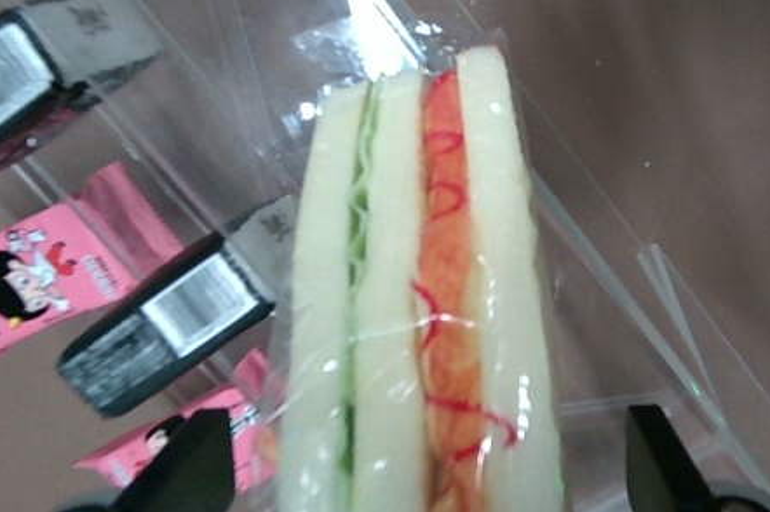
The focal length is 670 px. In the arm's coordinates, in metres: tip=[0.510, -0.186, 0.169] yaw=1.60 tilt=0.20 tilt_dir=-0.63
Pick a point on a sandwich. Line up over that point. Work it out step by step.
Sandwich: pixel (420, 357)
Going straight down, the gripper lands at: (435, 412)
Gap right in the image ≈ 0.003 m
Gap up in the image ≈ 0.029 m
Image right, in the arm's axes = (cos(yaw), sin(yaw)) = (cos(1.60), sin(1.60)) = (-0.029, 1.000)
Image up, in the arm's axes = (-sin(yaw), cos(yaw)) = (-1.000, -0.029)
Move = gap right × image right + gap up × image up = 0.003 × (-0.029, 1.000) + 0.029 × (-1.000, -0.029) = (-0.029, 0.002) m
Target = tip + move = (0.510, -0.186) + (-0.029, 0.002) = (0.481, -0.184) m
Length of the move = √((-0.029)² + 0.002²) = 0.029 m
Lined up already (within 0.02 m)? 0.029 ≥ 0.02, so no
